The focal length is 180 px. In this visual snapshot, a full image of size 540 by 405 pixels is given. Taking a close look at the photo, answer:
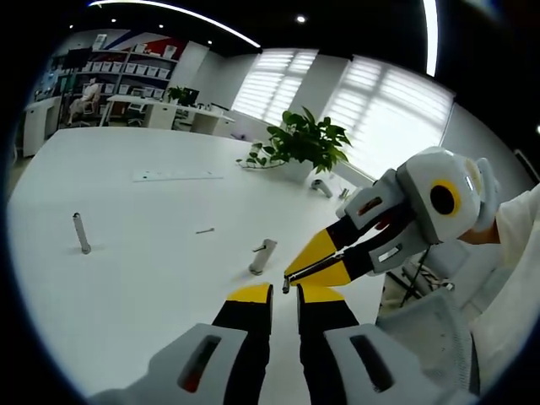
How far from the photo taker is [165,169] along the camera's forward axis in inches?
17.03

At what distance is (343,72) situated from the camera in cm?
213.7

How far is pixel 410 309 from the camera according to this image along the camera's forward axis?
0.765ft

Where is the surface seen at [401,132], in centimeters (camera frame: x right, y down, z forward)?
(159.2, -99.1, 186.0)

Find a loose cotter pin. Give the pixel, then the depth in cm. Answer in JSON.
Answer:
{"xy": [205, 229], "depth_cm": 31.5}

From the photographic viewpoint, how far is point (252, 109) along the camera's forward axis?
130.41 inches

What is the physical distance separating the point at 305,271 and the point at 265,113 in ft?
11.590

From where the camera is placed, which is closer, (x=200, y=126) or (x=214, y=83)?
(x=200, y=126)

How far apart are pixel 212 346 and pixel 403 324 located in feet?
1.125

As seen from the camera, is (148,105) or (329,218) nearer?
(329,218)

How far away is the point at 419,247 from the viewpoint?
12.2 centimetres

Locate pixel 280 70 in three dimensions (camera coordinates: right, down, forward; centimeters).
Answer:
(-3.9, -274.9, 286.5)

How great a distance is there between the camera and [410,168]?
0.361 ft

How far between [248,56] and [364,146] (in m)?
3.760

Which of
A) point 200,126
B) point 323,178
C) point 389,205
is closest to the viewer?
point 389,205

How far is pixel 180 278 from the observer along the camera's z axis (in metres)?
0.204

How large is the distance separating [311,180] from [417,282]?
1.328 meters

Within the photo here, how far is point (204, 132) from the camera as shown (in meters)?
2.968
